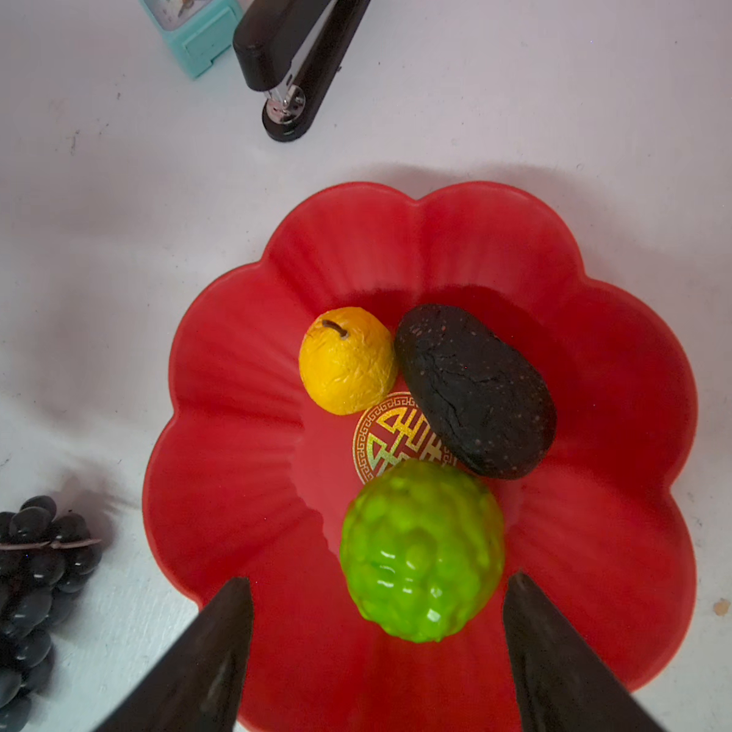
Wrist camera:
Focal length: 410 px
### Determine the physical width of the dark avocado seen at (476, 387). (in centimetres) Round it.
5 cm

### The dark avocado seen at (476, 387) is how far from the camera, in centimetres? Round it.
18 cm

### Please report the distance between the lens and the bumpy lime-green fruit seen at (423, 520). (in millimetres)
160 mm

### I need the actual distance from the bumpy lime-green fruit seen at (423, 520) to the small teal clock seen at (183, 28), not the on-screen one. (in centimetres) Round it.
34 cm

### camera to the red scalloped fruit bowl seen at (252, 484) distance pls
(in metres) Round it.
0.24 m

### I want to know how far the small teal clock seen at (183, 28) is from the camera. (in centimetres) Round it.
29 cm

